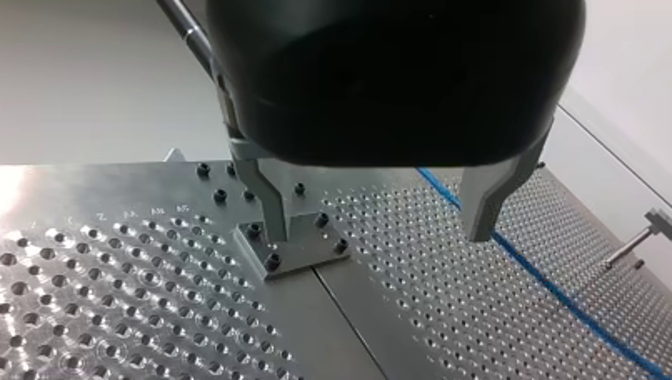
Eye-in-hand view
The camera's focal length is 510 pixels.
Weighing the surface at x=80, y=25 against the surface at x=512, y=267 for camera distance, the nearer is the surface at x=80, y=25.
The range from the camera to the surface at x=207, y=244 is 36 cm.
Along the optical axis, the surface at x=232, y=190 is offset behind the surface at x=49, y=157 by 6 cm.
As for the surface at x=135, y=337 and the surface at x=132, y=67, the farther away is the surface at x=132, y=67.
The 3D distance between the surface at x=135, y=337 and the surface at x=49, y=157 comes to 16 cm.
